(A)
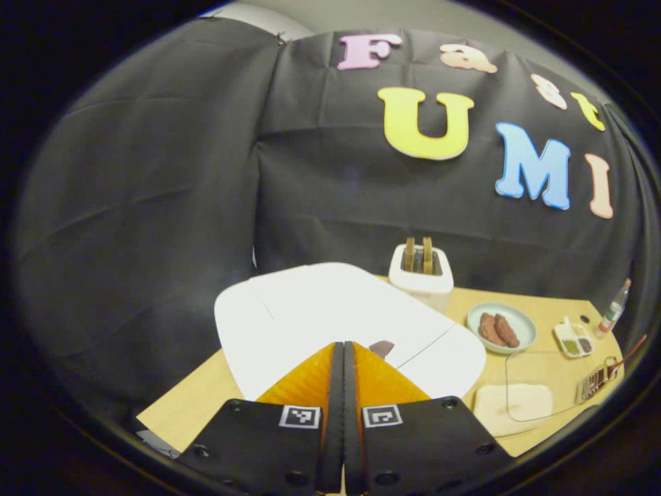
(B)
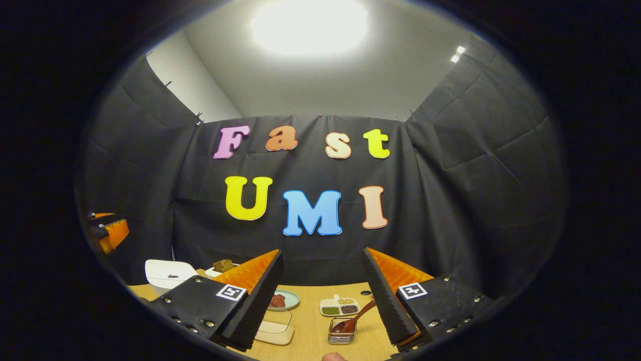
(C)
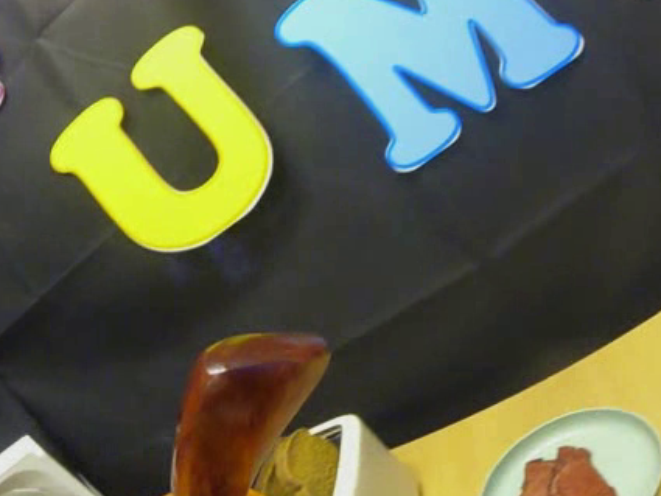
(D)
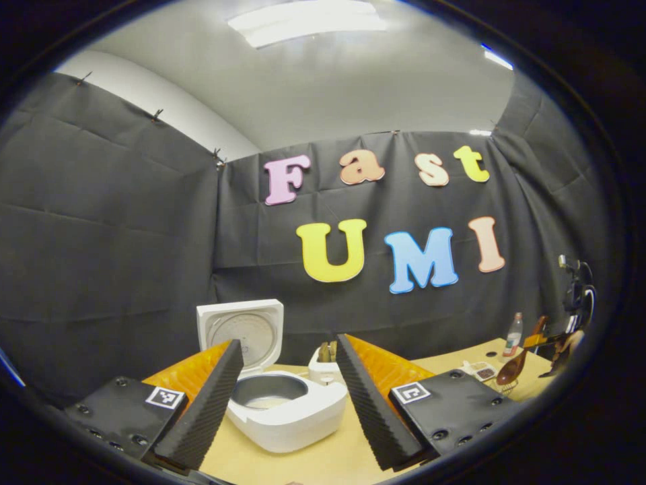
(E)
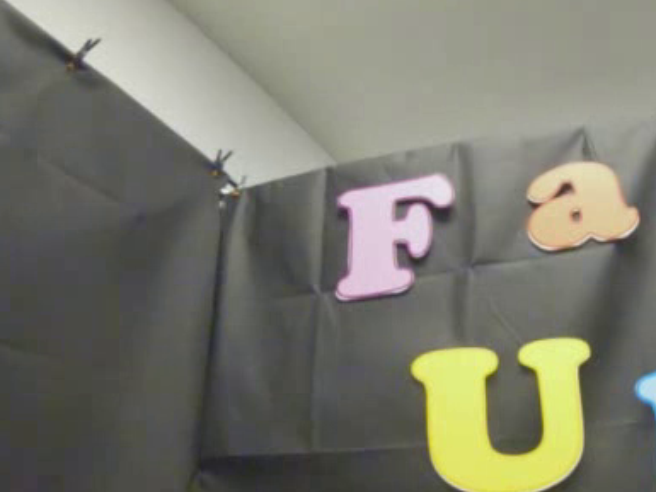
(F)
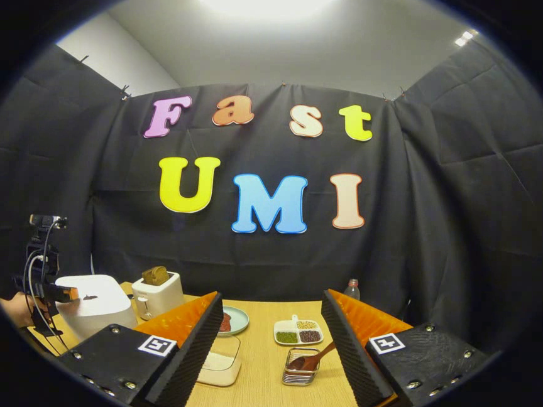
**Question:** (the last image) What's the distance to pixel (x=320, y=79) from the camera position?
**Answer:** 195.9 centimeters

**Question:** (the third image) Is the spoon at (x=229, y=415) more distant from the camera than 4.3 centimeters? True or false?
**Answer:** true

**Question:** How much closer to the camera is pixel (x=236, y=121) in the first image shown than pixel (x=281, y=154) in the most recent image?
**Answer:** 30.0 centimeters

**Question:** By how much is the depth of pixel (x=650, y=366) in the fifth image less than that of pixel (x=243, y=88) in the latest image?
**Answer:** 18.7 centimeters

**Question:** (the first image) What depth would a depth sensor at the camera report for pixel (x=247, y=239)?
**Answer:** 92.2 centimeters

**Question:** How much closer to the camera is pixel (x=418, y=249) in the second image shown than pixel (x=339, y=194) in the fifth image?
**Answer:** 67.2 centimeters

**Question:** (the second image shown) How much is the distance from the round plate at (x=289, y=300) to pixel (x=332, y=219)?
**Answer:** 58.3 centimeters

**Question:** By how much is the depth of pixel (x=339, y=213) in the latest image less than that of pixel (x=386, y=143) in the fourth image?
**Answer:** 17.6 centimeters

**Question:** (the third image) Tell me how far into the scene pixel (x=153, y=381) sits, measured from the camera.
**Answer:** 81.1 centimeters

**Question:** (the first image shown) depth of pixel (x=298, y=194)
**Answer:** 80.1 centimeters

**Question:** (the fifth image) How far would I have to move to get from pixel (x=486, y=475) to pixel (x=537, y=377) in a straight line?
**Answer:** 23.6 centimeters

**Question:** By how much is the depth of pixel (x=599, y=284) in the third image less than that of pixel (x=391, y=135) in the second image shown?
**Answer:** 53.7 centimeters

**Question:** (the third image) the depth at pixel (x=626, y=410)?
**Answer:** 48.9 centimeters

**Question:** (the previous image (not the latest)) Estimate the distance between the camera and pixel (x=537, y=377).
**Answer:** 94.0 centimeters

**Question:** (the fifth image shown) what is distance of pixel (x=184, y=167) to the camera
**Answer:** 153.9 centimeters

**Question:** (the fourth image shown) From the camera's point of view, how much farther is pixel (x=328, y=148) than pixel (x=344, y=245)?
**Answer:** 17.8 centimeters

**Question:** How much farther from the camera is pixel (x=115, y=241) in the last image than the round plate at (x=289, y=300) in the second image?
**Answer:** 33.2 centimeters

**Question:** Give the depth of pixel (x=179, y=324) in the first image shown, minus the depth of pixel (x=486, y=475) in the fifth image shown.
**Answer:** -22.8 centimeters

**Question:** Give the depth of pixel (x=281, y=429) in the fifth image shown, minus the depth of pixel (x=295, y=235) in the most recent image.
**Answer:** 19.0 centimeters

